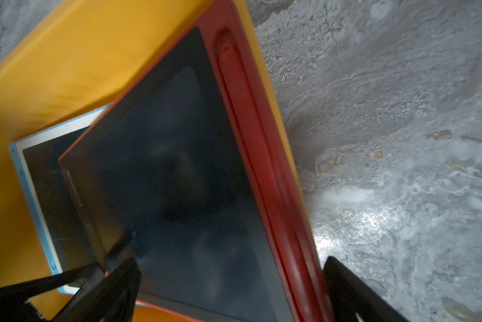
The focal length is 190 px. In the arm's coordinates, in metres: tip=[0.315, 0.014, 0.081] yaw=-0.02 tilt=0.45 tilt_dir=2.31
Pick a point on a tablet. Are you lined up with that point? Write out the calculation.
Tablet: pixel (36, 151)
Where the gripper would land: (260, 214)
Offset right in the picture ≈ -0.244 m
Offset up in the picture ≈ 0.045 m
Picture right, in the arm's axes = (cos(yaw), sin(yaw)) = (cos(-0.02), sin(-0.02)) = (1.000, -0.020)
Picture up, in the arm's axes = (-sin(yaw), cos(yaw)) = (0.020, 1.000)
Move = offset right × picture right + offset up × picture up = -0.244 × (1.000, -0.020) + 0.045 × (0.020, 1.000) = (-0.243, 0.050) m
Target = tip + move = (0.315, 0.014) + (-0.243, 0.050) = (0.072, 0.064) m
Distance to move = √((-0.243)² + 0.050²) = 0.248 m
Lined up (within 0.02 m)? 0.248 ≥ 0.02, so no
